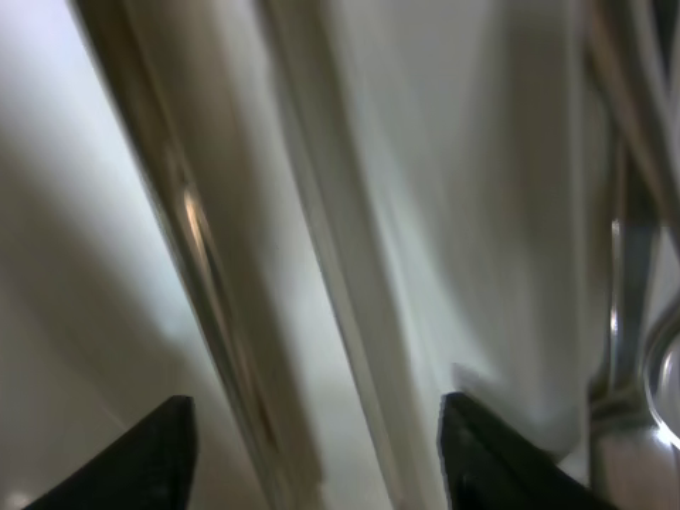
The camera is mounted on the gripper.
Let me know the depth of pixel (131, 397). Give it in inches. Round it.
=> 4 in
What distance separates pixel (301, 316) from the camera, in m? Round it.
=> 0.11 m
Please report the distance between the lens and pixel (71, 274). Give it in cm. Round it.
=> 9 cm
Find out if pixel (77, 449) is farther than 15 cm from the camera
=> No
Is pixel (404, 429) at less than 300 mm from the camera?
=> Yes
